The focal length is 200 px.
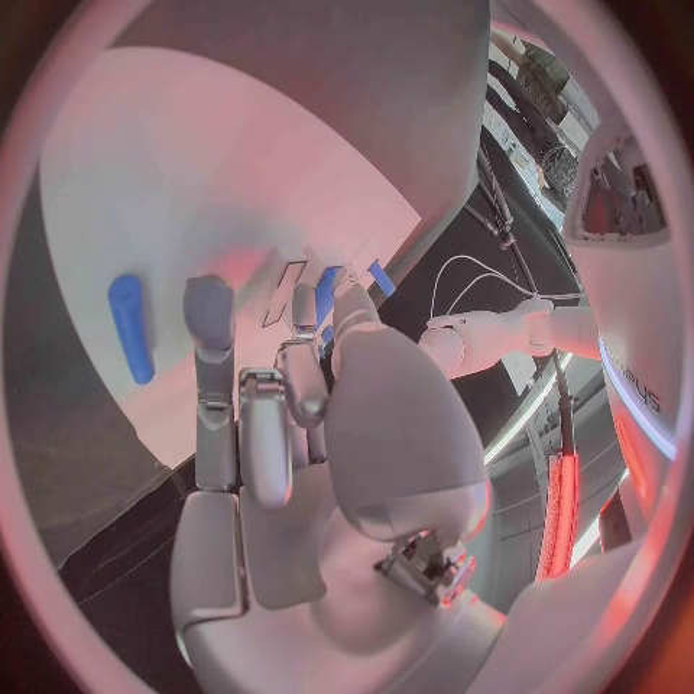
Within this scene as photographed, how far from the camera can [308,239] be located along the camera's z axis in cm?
12.7

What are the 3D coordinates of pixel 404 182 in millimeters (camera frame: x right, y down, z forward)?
(62, -127, 159)

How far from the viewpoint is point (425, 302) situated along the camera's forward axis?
2.353ft

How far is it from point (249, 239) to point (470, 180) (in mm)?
526

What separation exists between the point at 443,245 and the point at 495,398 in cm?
78.3

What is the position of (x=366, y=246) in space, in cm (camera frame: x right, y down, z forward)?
(2.9, -9.0, 20.7)

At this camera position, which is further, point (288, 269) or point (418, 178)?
point (418, 178)

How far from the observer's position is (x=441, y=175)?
0.676 feet

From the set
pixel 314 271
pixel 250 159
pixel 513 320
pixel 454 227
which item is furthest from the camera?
pixel 454 227

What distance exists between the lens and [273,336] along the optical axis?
7.65 inches

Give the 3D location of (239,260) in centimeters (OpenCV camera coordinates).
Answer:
(-5.5, -3.7, 9.5)

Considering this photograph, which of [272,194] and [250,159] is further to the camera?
[272,194]

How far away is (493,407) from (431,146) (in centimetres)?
118.1

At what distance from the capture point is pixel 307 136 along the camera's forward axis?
6.8 cm

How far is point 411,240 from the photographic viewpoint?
34.1 centimetres

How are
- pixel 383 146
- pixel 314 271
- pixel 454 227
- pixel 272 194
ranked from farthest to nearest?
pixel 454 227, pixel 314 271, pixel 383 146, pixel 272 194

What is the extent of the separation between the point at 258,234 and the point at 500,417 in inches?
52.47

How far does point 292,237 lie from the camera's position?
0.374 feet

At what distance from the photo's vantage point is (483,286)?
2.017 ft

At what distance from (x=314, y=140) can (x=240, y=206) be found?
4.2 cm

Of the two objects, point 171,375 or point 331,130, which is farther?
point 171,375

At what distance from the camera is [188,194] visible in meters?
0.05

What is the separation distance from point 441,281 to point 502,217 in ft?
0.98
